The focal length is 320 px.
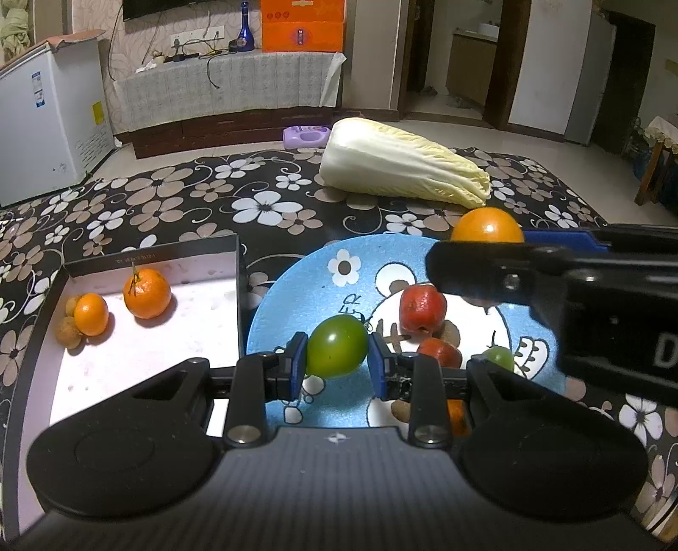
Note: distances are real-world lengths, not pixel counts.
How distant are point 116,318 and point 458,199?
36.9 centimetres

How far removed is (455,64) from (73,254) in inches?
140.69

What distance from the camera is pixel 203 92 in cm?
134.0

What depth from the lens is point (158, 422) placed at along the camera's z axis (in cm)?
5.5

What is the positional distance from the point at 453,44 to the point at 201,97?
2.733 m

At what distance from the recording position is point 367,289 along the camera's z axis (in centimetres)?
24.4

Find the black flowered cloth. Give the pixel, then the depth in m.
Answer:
[170,199], 0.349 m

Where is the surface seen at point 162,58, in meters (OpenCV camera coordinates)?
(-1.072, -1.267, 1.401)

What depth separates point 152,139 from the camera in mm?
1451

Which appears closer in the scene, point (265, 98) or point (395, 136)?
point (395, 136)

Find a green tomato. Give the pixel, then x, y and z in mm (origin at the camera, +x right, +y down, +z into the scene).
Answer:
(337,352), at (0, 40, 142)

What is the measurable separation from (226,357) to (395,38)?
2.134 metres

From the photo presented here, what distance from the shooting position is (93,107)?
50.53 inches

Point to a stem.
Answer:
(493, 341)

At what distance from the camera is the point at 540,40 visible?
163.9 cm

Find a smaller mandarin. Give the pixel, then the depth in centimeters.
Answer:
(90,314), 18.3 centimeters

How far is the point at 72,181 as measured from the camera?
1245mm

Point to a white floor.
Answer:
(148, 360)

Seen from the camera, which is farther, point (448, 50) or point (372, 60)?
point (448, 50)

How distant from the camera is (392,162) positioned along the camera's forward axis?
0.319 metres

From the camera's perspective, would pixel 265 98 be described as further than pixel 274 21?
Yes

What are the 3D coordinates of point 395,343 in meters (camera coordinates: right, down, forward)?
(0.039, 0.053, 0.212)

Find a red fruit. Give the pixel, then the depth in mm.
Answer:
(423, 308), 201 mm
